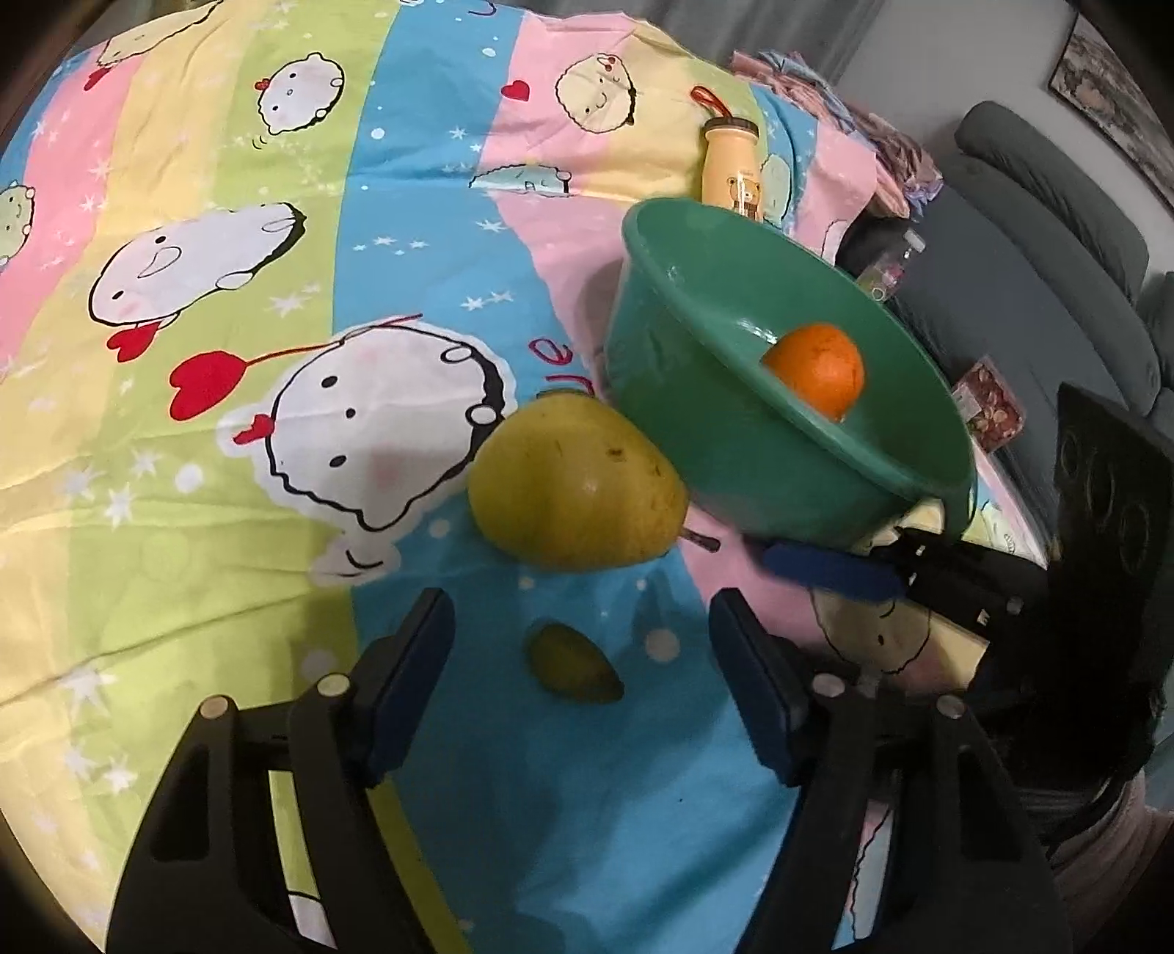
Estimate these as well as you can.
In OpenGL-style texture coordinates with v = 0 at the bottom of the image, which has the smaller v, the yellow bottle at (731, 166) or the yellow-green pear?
the yellow-green pear

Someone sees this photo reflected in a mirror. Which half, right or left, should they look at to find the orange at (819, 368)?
left

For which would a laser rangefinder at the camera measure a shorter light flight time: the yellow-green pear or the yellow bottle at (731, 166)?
the yellow-green pear

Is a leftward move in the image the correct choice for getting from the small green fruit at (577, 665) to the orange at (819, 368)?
no

